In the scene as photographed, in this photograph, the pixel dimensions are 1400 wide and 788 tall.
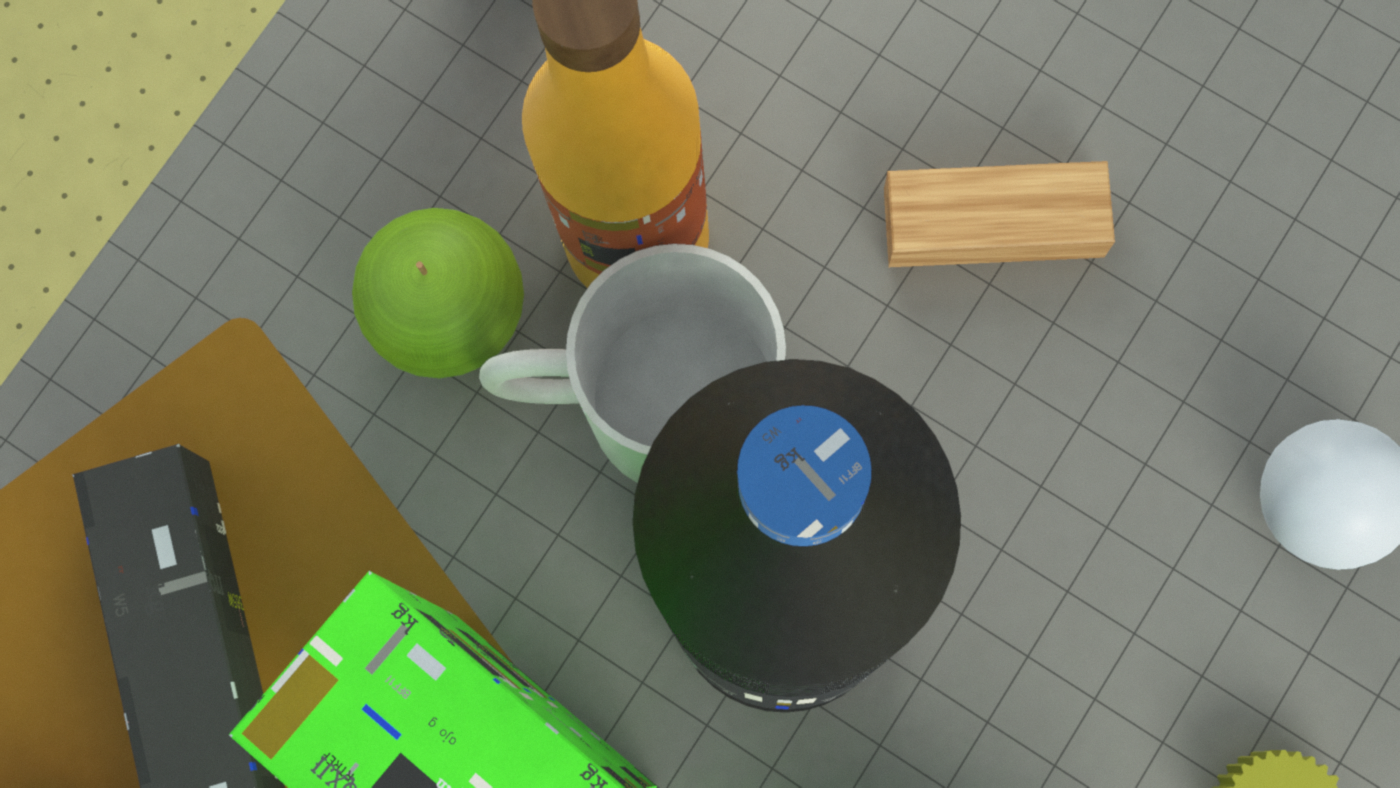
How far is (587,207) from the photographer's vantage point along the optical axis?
60.7 centimetres

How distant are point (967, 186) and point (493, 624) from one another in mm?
257

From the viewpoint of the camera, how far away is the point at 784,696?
544 mm

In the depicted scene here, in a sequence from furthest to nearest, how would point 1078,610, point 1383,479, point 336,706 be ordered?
point 1078,610 → point 1383,479 → point 336,706

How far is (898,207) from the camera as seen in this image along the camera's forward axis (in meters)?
0.712

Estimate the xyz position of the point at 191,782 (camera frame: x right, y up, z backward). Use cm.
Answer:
(-18.7, -14.3, -65.6)

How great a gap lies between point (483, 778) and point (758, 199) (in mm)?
299

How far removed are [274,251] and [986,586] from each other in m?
0.322

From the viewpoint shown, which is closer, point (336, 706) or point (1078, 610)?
point (336, 706)

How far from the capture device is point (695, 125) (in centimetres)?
59.9

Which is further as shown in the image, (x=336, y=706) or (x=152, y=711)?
(x=152, y=711)

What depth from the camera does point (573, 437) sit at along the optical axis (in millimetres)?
721

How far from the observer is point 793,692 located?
51.4 cm

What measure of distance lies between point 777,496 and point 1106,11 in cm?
42.6

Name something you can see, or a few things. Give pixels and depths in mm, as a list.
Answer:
- bottle [613, 136]: 568 mm

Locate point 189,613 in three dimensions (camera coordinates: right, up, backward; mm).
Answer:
(-192, -82, -669)

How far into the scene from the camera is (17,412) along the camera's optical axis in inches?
28.74

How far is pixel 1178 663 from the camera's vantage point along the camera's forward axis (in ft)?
2.281
